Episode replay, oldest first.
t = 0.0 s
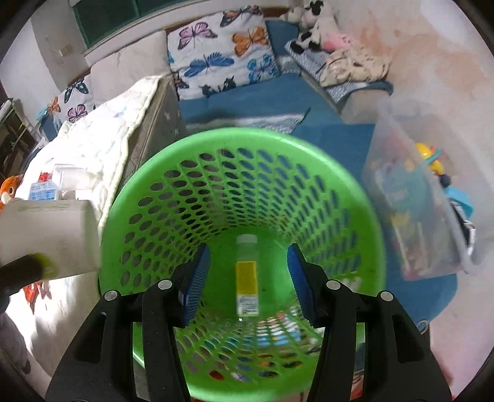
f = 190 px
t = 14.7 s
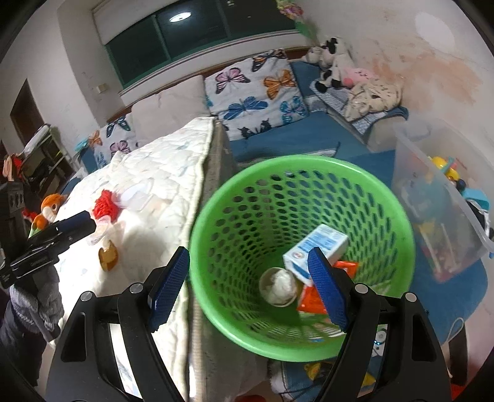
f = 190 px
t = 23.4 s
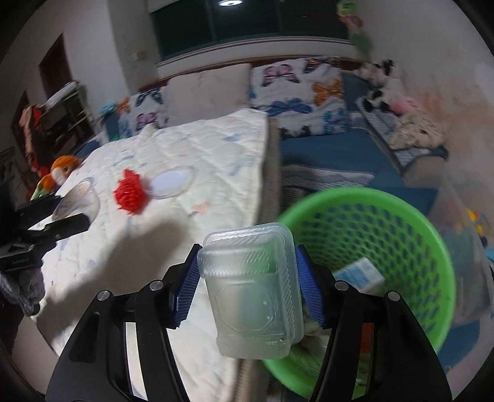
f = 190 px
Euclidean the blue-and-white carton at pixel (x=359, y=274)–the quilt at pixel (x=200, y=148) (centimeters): 40.7
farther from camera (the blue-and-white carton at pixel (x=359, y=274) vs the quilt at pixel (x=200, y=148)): quilt
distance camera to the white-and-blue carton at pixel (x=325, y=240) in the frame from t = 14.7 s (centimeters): 31.1
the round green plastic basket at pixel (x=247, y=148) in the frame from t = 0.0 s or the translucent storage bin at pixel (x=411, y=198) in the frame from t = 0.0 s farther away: translucent storage bin
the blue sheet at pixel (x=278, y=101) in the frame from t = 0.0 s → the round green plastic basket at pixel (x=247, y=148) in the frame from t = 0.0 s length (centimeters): 68.8
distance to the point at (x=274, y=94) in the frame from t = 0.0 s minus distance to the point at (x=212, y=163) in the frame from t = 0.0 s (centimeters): 58.5
